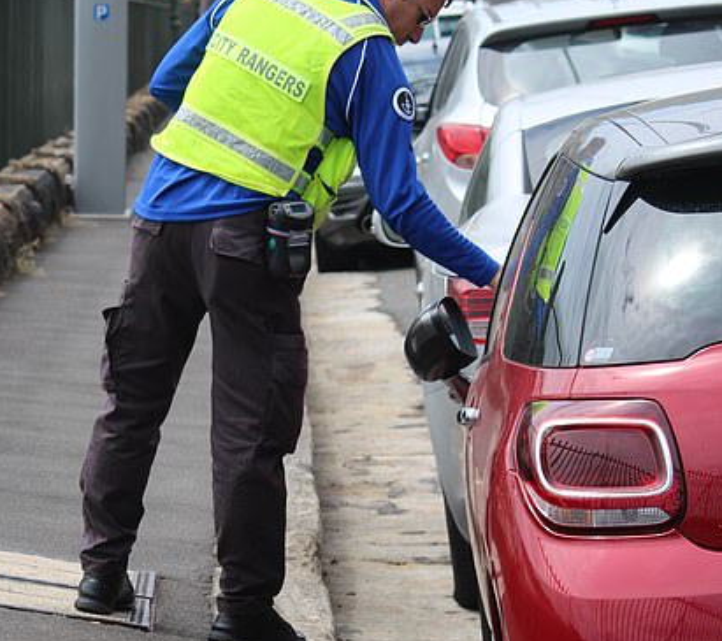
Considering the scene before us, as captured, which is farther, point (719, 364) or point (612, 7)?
point (612, 7)

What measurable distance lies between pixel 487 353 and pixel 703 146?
3.41ft

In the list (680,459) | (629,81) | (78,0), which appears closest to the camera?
(680,459)

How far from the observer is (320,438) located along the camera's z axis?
1009 centimetres

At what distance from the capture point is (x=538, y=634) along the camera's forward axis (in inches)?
154

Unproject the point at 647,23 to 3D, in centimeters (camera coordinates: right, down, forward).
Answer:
(126, -130, 1067)

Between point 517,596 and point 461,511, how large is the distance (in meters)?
2.56

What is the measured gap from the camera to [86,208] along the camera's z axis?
17852 mm

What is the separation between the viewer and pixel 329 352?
41.1ft

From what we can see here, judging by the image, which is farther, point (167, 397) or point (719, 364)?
point (167, 397)

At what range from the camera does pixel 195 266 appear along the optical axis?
5899 mm

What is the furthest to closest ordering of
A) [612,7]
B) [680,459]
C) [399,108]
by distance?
[612,7]
[399,108]
[680,459]

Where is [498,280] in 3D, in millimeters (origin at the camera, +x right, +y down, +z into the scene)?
(314, -93, 5571)

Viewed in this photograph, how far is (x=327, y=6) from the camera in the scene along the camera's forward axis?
580cm

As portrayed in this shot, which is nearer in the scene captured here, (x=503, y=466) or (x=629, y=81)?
(x=503, y=466)

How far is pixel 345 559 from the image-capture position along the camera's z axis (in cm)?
792

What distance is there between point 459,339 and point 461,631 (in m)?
1.85

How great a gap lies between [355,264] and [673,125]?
40.0 feet

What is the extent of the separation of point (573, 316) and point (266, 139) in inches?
72.0

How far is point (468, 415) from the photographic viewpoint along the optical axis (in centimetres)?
497

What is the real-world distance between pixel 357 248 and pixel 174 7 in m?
29.4

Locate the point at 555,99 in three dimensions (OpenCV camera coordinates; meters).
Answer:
(0.67, -0.76, 8.38)

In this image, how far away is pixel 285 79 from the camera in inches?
227
